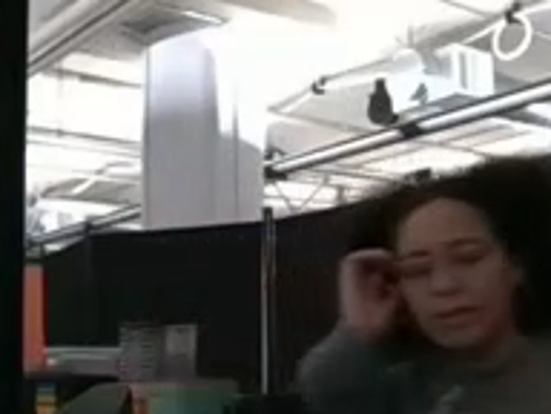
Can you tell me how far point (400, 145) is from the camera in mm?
4660

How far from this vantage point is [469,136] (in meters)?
4.546

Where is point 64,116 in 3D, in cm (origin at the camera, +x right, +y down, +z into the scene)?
(-98.8, -41.7, 436.7)

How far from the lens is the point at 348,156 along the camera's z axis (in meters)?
4.704

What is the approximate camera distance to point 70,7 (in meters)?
3.569

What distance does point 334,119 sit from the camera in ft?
15.316

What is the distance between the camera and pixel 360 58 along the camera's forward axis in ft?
13.642

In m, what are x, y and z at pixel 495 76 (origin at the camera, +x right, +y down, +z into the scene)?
(0.999, -0.591, 4.301)

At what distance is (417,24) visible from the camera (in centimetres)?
404.9

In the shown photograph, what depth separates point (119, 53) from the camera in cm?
394.4

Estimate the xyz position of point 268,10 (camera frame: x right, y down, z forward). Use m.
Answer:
(-0.031, -0.782, 3.782)

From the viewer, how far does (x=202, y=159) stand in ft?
11.616
